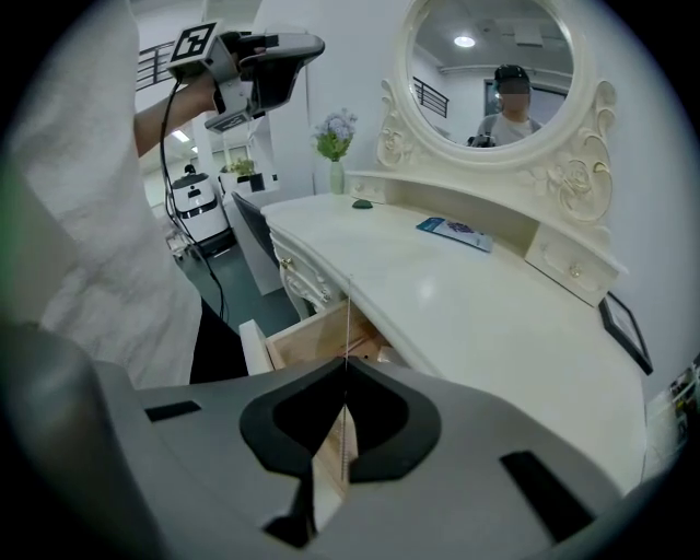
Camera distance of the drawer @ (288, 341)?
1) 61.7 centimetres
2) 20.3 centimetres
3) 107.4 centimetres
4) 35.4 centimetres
2
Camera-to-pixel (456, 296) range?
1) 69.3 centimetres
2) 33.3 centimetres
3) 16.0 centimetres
3
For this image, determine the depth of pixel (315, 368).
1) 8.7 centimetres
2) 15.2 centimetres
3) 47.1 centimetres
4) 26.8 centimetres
1
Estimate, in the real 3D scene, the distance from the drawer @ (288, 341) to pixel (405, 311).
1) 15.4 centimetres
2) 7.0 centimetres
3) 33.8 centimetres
1
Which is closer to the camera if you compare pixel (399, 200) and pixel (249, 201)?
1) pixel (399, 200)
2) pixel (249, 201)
1
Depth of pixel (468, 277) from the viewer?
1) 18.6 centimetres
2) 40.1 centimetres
1
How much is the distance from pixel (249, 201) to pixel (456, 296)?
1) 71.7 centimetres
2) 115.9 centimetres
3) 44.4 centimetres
2
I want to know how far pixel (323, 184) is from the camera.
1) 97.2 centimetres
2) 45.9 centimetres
1
